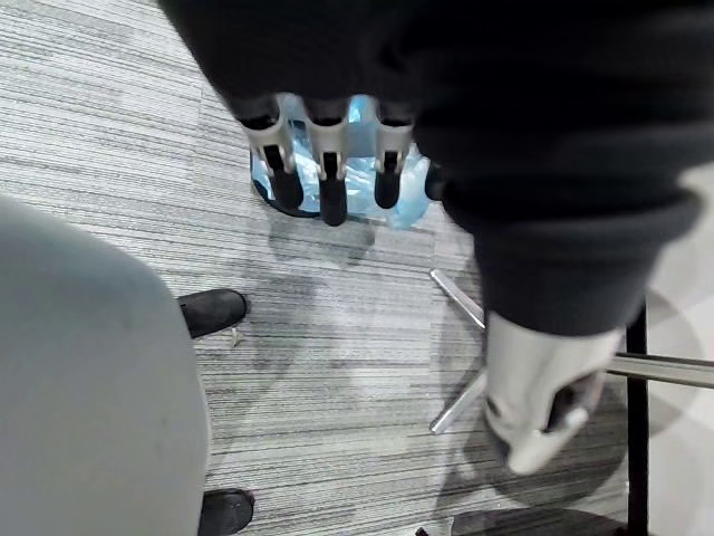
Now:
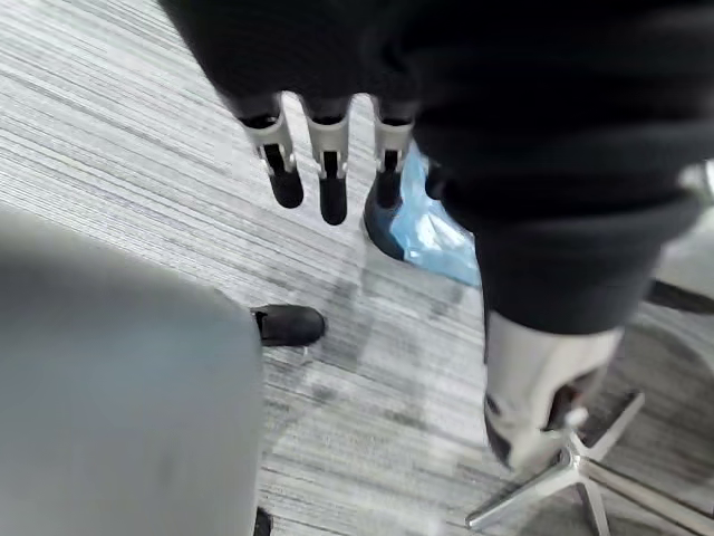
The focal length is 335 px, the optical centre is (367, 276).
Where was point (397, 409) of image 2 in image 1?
[342, 356]
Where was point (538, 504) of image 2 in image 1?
[484, 394]
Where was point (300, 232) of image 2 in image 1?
[189, 215]
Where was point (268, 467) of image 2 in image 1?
[231, 450]
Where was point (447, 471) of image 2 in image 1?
[403, 394]
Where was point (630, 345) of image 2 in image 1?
hidden
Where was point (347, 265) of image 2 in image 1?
[251, 236]
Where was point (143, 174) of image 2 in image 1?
out of view
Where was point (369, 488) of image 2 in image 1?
[336, 433]
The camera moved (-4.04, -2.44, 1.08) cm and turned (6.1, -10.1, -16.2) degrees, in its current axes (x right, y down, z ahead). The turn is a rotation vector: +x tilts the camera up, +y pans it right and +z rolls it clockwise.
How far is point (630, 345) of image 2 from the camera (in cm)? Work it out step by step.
In image 1: hidden, so can't triangulate
Depth by eye ≈ 73.0 cm
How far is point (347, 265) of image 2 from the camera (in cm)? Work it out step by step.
In image 1: (251, 236)
Lens distortion: small
With the camera's turn undone = (251, 236) rotated by (-6.1, 10.1, 16.2) degrees = (324, 251)
Shift in x = 324 − 347 = -23 px
Pixels from centre = 324 − 367 = -43 px
Depth = (focal length × move right − pixels from centre × move ahead) / shift = (335 × (-4.04) − (-43) × 1.08) / (-23) = (-1353.4 − (-46.44)) / (-23) = -1306.96 / (-23) = 56.8 cm
